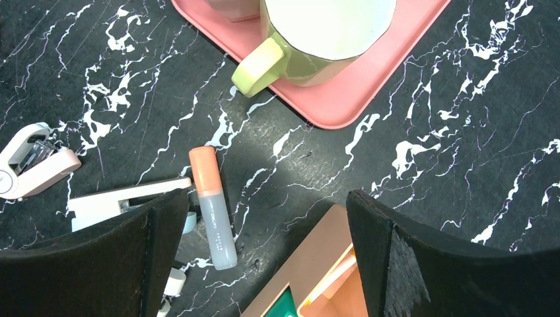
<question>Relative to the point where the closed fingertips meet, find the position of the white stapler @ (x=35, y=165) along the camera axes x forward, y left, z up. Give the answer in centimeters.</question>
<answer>(9.9, 20.7, 1.4)</answer>
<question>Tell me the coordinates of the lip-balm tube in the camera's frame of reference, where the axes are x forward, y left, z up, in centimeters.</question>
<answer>(26.1, 7.3, 0.6)</answer>
